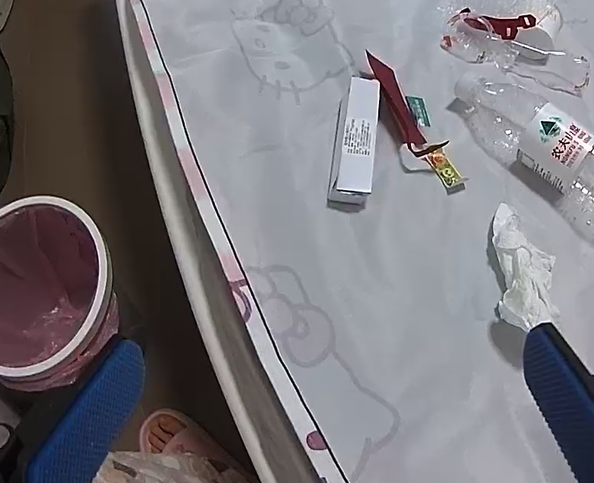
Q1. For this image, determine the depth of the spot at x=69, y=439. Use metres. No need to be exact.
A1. 0.08

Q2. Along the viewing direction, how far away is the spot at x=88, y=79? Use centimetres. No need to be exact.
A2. 112

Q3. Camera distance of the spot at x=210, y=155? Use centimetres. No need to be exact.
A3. 36

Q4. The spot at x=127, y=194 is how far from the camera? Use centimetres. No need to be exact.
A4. 95

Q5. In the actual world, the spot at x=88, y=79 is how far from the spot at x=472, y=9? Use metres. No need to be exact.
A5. 1.02

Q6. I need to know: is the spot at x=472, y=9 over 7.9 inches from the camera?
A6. Yes.

